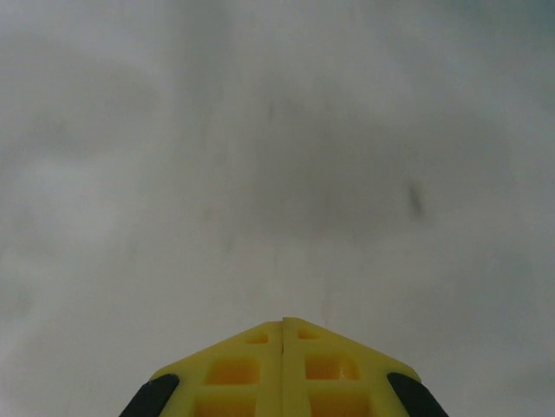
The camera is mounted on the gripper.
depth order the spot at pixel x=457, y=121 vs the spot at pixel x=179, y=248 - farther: The spot at pixel x=179, y=248
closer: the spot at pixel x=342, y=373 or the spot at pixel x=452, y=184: The spot at pixel x=342, y=373
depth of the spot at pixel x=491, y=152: 10.4 centimetres
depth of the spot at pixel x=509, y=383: 12.1 centimetres
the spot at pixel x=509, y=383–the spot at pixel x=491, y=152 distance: 8.4 centimetres
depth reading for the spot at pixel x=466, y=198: 10.8 centimetres
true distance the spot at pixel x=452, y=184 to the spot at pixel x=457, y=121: 2.0 centimetres
